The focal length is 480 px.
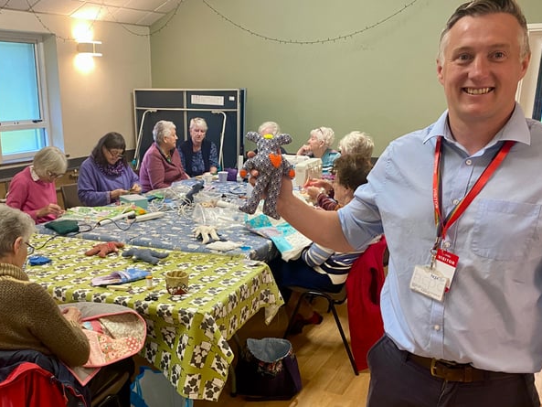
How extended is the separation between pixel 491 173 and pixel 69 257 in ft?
6.71

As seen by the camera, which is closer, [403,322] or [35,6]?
[403,322]

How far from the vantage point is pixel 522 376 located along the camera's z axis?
1041 millimetres

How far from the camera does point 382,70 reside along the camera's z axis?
17.3 feet

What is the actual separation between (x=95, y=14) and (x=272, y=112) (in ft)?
7.45

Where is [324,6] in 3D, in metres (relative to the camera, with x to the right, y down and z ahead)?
(0.61, -2.22, 5.44)

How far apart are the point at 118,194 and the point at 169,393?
199cm

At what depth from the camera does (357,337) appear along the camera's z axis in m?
2.54

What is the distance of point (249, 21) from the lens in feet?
19.2

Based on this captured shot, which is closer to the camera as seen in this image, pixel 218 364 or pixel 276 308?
pixel 218 364

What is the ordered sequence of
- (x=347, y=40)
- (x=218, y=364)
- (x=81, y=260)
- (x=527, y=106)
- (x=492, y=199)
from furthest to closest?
(x=347, y=40) > (x=527, y=106) > (x=81, y=260) > (x=218, y=364) > (x=492, y=199)

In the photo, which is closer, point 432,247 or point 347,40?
point 432,247

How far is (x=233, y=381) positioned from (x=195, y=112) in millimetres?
4142

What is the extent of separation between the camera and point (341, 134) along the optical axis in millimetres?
5608

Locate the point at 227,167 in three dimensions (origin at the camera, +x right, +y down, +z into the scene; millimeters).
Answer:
(-545, -443, 6002)

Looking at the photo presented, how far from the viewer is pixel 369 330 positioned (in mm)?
2499

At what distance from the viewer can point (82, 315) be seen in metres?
1.91

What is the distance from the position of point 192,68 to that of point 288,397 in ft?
16.0

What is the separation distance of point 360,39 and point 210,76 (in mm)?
2003

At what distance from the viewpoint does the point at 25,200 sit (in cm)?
327

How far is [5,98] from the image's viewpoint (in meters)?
4.95

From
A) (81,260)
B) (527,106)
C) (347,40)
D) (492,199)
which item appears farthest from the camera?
(347,40)

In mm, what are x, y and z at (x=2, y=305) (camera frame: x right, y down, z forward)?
(-857, 327, 1558)
